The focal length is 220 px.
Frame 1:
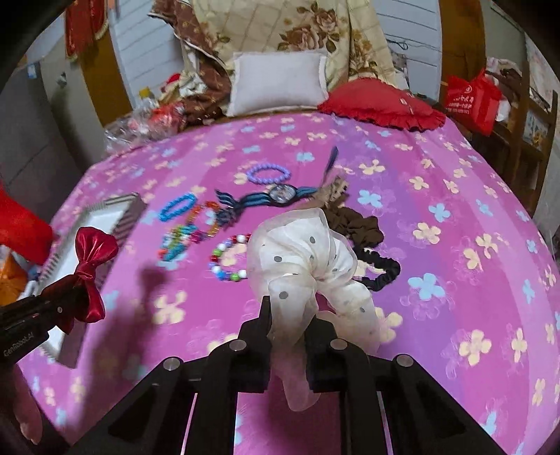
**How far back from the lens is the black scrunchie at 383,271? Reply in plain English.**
Estimated at 21.4 cm.

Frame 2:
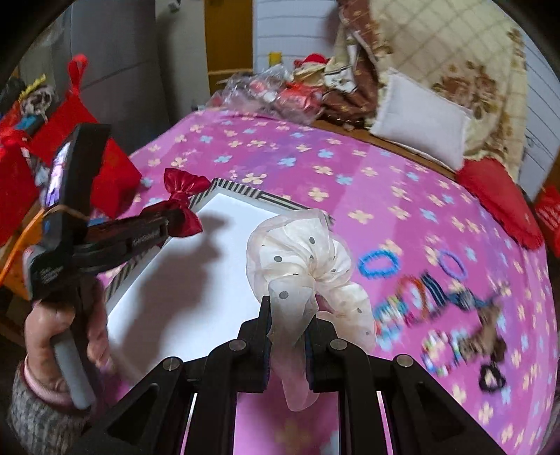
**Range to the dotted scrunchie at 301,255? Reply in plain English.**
Roughly 14.2 cm from the viewpoint.

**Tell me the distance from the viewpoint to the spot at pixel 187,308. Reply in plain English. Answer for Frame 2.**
Roughly 25.3 cm from the viewpoint.

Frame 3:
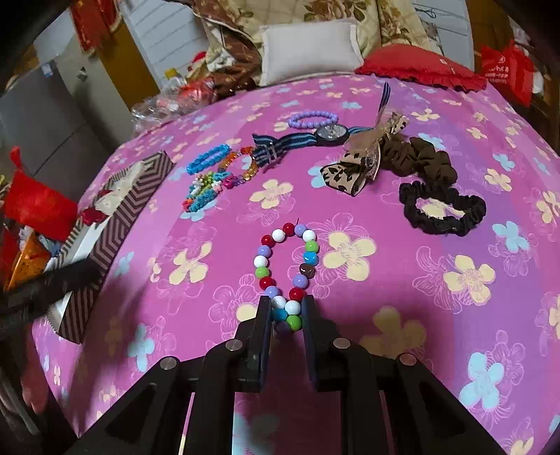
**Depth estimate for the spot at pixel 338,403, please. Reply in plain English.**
Somewhere near 9.2 cm.

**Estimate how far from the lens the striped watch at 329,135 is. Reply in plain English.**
22.3 cm.

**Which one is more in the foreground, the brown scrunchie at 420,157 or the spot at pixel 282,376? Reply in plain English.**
Closer: the spot at pixel 282,376

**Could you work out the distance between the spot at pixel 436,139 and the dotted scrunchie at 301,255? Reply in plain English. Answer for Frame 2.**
Roughly 84.1 cm.

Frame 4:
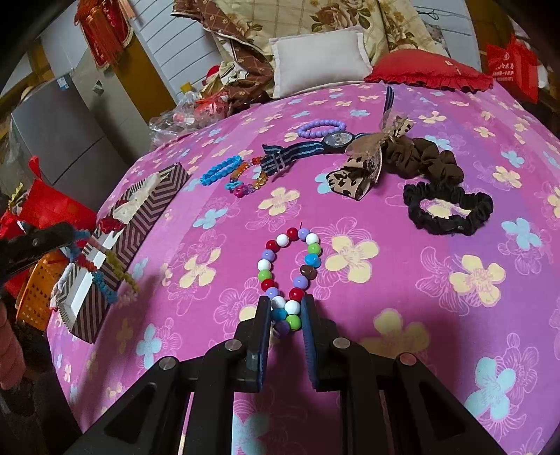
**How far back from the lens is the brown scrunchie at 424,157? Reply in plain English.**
14.3 cm, roughly.

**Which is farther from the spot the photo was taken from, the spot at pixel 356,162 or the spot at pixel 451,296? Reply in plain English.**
The spot at pixel 356,162, by depth.

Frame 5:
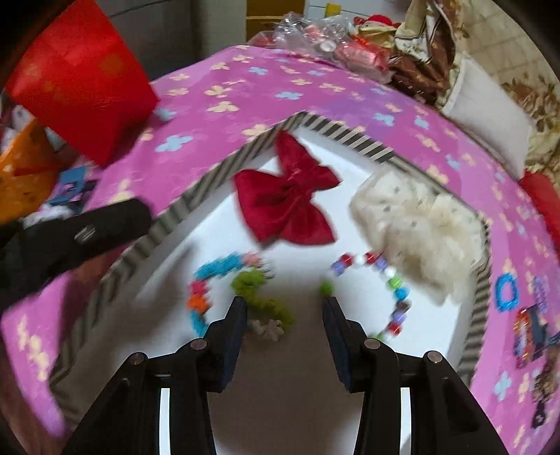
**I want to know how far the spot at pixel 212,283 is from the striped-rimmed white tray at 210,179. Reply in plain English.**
I'd say 7.2 cm.

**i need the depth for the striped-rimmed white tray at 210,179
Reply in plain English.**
Looks like 14.0 cm.

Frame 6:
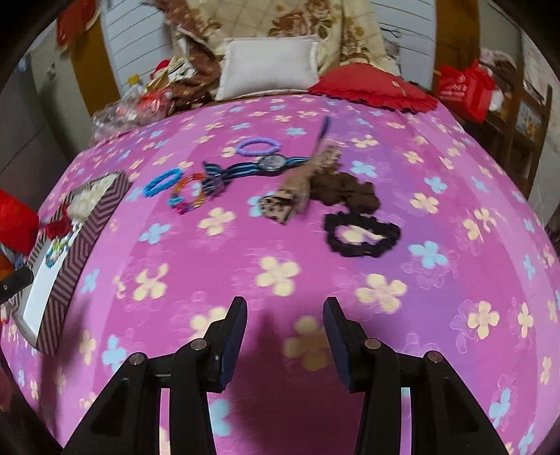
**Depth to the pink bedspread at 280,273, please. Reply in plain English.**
That's 18.9 cm.

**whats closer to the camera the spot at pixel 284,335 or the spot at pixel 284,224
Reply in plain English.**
The spot at pixel 284,335 is closer.

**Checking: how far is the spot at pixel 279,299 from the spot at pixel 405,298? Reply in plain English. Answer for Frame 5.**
Best guess: 9.4 cm.

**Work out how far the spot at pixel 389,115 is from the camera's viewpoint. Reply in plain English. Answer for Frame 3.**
Around 18.6 cm.

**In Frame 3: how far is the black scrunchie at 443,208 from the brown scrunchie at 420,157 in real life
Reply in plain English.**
Around 4.8 cm.

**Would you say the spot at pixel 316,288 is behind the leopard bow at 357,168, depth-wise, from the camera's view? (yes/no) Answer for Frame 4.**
no

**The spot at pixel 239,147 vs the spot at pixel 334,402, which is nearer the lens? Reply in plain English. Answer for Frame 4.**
The spot at pixel 334,402 is closer to the camera.

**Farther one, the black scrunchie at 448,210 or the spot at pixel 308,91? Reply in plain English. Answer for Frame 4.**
The spot at pixel 308,91, it's more distant.

